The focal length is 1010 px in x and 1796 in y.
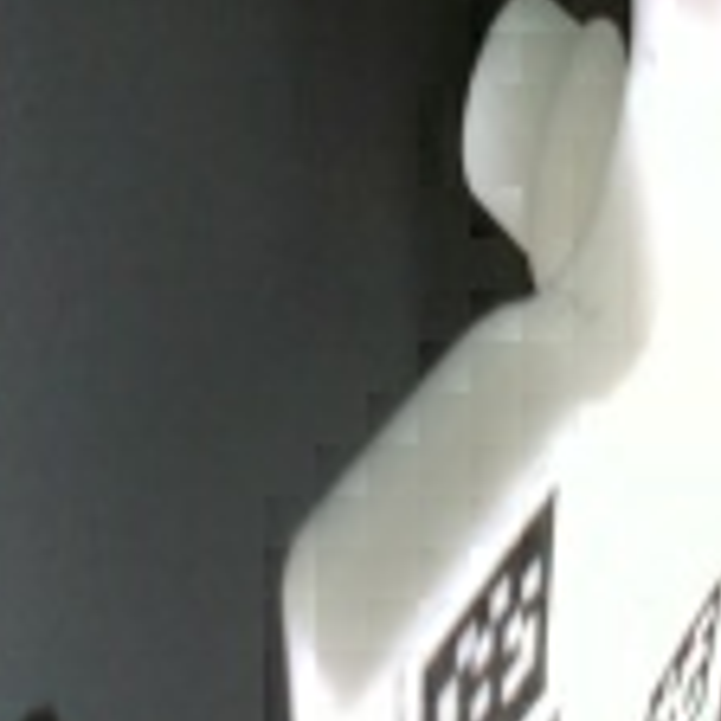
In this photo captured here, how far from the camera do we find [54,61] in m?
0.141

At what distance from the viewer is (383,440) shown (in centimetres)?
10.2

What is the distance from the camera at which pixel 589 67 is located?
0.429 feet

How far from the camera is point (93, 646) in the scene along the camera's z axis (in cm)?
15.6

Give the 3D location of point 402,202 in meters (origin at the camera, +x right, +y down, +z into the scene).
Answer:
(0.006, -0.014, 0.156)

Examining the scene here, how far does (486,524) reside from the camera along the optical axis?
0.098m

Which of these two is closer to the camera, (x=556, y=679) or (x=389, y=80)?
(x=556, y=679)

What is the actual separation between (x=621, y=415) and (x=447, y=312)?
0.053m

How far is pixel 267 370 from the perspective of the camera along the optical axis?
0.155 m

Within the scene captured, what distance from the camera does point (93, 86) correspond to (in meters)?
0.142

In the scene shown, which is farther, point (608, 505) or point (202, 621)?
point (202, 621)

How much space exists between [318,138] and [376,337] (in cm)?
2.0

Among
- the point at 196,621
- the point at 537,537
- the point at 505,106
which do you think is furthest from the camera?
the point at 196,621

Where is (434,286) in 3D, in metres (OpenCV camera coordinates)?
(0.012, -0.007, 0.159)

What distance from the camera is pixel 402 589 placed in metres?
0.094

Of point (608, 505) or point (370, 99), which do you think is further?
point (370, 99)

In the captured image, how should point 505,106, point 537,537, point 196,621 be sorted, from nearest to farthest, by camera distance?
1. point 537,537
2. point 505,106
3. point 196,621

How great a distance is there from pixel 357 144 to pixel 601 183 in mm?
43

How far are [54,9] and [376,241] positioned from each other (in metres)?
0.049

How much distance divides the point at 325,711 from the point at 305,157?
7.0 cm

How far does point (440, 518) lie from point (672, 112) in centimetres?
3.8

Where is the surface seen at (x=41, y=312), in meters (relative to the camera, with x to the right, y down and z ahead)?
(-0.045, -0.004, 0.146)

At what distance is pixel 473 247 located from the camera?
16.0cm
